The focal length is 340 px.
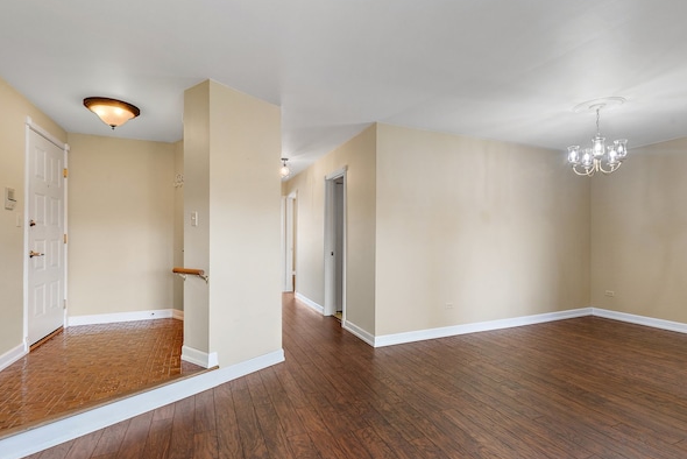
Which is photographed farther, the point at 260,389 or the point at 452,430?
the point at 260,389

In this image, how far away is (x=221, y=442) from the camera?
2.09 m

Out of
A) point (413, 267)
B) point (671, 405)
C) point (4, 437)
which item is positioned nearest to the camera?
point (4, 437)

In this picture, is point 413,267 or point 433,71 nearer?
point 433,71

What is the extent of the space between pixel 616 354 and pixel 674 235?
6.97 feet

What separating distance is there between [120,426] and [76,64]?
259 centimetres

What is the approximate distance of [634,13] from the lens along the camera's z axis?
1.93 metres

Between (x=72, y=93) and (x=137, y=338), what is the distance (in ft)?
8.06

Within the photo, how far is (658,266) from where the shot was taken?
15.0ft

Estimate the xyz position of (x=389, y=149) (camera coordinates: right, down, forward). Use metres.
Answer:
(0.53, -0.91, 3.91)

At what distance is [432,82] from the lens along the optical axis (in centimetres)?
285

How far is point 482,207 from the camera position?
4.48 m

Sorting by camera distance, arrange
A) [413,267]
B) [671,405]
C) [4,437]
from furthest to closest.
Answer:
[413,267] > [671,405] > [4,437]

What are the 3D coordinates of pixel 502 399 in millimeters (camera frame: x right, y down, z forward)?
(1226, 1303, 2608)

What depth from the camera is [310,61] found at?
2531 millimetres

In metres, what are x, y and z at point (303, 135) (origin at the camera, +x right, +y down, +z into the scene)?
(-0.50, -1.17, 4.32)

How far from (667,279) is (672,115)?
2.26 meters

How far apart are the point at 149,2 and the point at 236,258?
188cm

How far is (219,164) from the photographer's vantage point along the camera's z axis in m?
2.95

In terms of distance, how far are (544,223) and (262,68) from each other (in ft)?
14.3

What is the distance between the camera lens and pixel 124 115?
334 centimetres

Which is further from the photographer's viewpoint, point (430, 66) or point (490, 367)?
point (490, 367)

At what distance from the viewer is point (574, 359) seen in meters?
3.43
